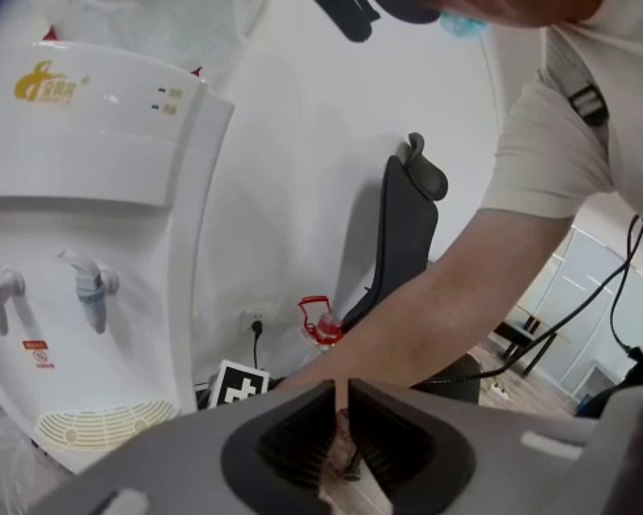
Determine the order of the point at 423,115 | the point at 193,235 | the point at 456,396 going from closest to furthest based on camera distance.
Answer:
the point at 193,235, the point at 456,396, the point at 423,115

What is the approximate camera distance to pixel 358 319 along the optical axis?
599 mm

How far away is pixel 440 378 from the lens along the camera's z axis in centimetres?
52.0

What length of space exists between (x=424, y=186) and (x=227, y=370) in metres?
0.860

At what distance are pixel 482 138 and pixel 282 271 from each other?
1.651 metres

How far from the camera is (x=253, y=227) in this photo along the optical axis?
0.505 meters

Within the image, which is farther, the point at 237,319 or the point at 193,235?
the point at 237,319

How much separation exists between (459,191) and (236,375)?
151.1cm

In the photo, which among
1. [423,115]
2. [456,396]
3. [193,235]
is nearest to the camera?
[193,235]

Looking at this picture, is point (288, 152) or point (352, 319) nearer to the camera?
point (288, 152)

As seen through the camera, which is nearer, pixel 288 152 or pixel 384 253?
pixel 288 152

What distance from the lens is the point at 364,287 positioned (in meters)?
0.911

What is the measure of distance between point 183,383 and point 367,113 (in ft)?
2.542

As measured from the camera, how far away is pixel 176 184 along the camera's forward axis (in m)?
0.140

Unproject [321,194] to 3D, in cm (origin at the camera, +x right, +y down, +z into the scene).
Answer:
(-0.1, -18.8, 58.5)

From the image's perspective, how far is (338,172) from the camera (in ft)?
1.924

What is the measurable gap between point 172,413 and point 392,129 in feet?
3.073

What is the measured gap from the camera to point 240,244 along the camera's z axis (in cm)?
50.3

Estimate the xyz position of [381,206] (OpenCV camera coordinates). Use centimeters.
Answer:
(17.7, -15.6, 57.1)

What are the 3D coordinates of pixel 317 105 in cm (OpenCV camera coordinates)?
(-1.6, -39.3, 45.6)

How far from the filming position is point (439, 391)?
1.542 feet

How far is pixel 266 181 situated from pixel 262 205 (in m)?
0.059

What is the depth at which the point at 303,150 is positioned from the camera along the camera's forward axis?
1.620 feet
